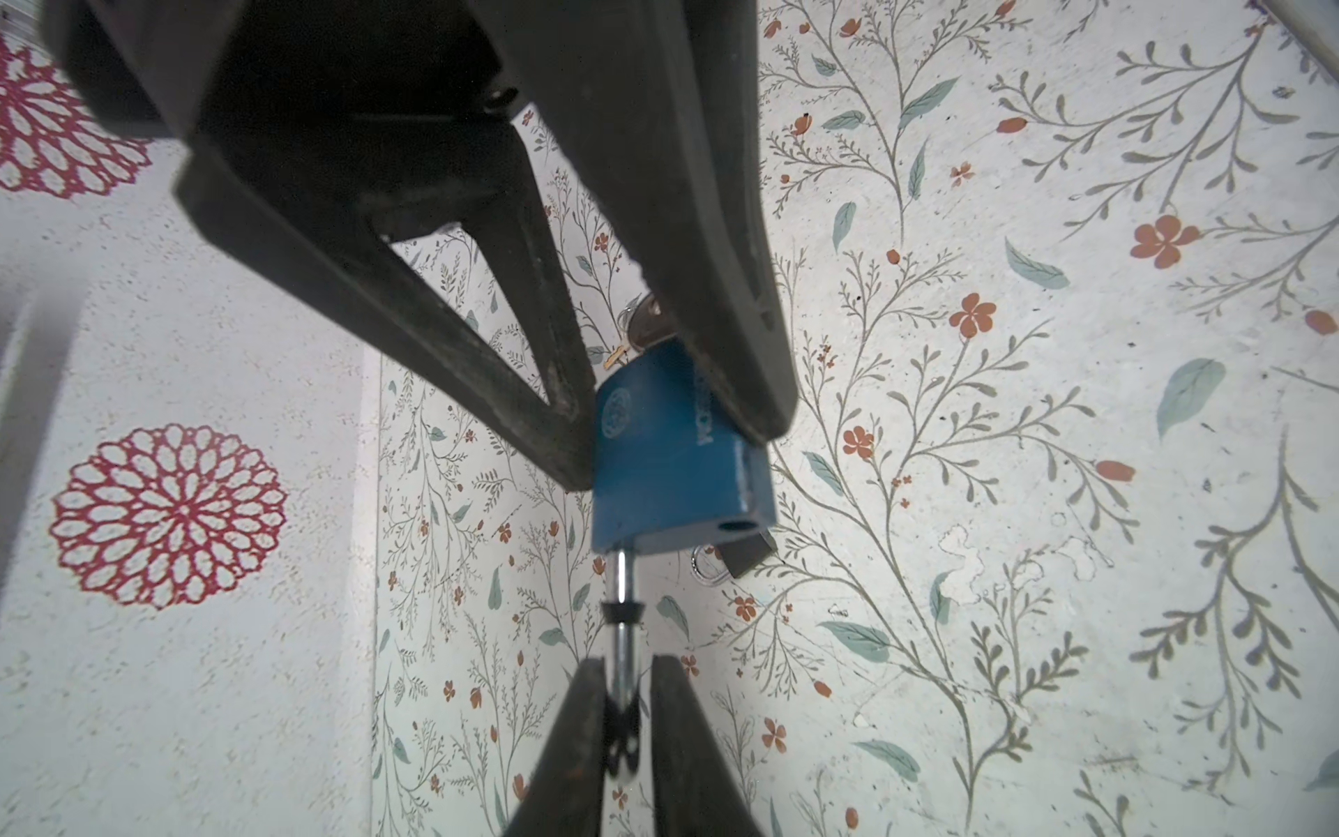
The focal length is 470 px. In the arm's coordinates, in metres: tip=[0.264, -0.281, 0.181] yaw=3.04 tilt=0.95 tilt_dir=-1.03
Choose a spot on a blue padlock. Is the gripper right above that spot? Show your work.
Blue padlock: pixel (681, 475)
Spot straight below the gripper: (856, 596)
Error right in the picture ≈ 0.025 m, ignoring height (the point only appears left of the landing spot because of the viewpoint)
Error up in the picture ≈ 0.036 m
Picture right, in the arm's axes = (cos(yaw), sin(yaw)) = (cos(3.04), sin(3.04)) = (-0.995, 0.101)
Picture up, in the arm's axes = (-sin(yaw), cos(yaw)) = (-0.101, -0.995)
Move = error right * picture right + error up * picture up = 0.025 * (-0.995, 0.101) + 0.036 * (-0.101, -0.995) = (-0.029, -0.033) m
Target = tip + move = (0.264, -0.281) + (-0.029, -0.033) = (0.235, -0.314) m
Distance to move = sqrt((-0.029)^2 + (-0.033)^2) = 0.044 m
Lined up (within 0.02 m)? 0.044 >= 0.02, so no
